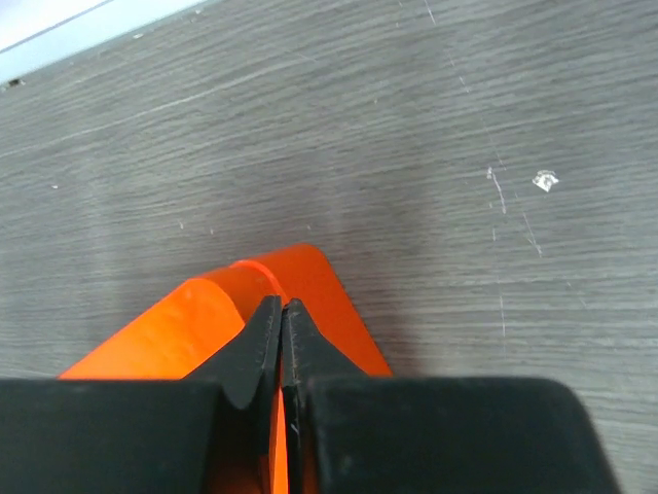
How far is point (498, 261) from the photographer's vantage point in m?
0.185

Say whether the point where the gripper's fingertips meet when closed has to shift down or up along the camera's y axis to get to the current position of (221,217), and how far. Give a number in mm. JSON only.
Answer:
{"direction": "up", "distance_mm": 36}

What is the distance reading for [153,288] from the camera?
259 millimetres

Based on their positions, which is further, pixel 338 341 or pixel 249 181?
pixel 249 181

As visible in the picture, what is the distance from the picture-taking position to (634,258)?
0.167m

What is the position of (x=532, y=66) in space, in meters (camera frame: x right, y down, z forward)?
(0.074, -0.066, 0.170)

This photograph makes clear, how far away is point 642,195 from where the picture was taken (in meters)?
0.164

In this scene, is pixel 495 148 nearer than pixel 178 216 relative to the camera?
Yes

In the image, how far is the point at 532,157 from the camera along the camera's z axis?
175 millimetres

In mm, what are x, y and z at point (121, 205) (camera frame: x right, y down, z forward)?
(-126, -25, 260)

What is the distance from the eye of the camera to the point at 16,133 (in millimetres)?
288

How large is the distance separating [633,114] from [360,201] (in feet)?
0.335

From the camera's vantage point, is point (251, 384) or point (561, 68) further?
point (561, 68)

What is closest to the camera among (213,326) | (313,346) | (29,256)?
(313,346)

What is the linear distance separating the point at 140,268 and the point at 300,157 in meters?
0.126

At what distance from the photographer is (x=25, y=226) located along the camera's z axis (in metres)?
0.299

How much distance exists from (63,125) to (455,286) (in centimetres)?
25.4

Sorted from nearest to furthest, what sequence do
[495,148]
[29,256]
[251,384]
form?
[251,384] < [495,148] < [29,256]

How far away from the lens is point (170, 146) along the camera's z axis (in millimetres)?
239

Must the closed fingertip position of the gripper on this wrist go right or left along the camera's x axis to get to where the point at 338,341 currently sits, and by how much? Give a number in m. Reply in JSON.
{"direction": "right", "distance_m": 0.020}

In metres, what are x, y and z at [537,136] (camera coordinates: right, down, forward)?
(0.077, -0.041, 0.173)

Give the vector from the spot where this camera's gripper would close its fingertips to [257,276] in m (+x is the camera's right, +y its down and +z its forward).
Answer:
(-0.010, -0.009, 0.014)

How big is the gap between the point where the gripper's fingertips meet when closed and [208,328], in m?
0.026

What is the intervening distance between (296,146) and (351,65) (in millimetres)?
43

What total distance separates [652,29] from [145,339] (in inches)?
8.09

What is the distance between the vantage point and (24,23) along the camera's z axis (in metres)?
0.273

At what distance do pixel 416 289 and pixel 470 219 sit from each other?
3.7cm
